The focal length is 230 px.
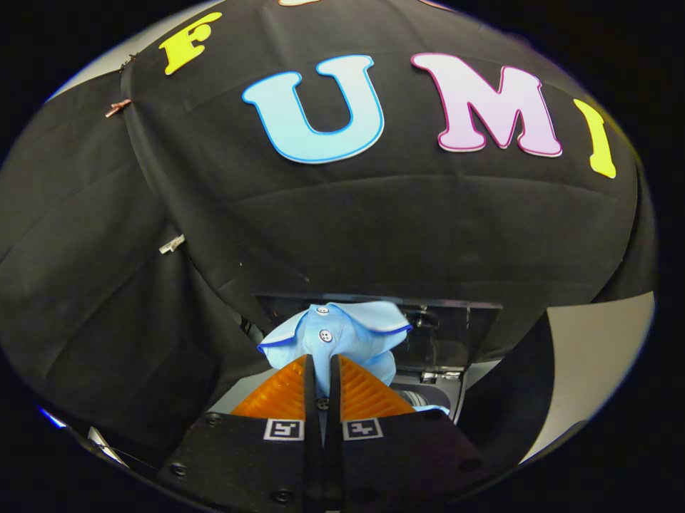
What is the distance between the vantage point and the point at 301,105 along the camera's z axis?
42.3cm

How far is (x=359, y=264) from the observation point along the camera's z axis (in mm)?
683

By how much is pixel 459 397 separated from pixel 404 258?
0.44 metres

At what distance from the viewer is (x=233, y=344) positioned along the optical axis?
961 mm

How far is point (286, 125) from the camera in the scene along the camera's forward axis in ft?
1.51

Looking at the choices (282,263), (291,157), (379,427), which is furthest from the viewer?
(282,263)

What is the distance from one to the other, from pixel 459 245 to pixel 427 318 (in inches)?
14.78

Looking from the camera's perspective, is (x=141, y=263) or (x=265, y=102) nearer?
(x=265, y=102)

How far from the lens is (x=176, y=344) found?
675 mm

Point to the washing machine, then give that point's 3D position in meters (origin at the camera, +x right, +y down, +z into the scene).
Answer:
[457, 356], at (0.195, 0.186, 0.320)

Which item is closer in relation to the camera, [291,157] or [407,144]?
[407,144]

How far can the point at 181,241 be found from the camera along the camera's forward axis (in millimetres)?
677

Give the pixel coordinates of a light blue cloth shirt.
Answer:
[341, 334]

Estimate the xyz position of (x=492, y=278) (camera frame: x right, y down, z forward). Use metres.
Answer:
(0.463, 0.072, 0.609)

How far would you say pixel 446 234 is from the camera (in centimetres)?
56.6

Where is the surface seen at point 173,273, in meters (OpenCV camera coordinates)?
(-0.598, 0.066, 0.675)

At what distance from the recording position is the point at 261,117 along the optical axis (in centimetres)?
45.1

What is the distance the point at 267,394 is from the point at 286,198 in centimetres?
57.7

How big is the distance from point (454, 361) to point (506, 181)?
1.561 feet
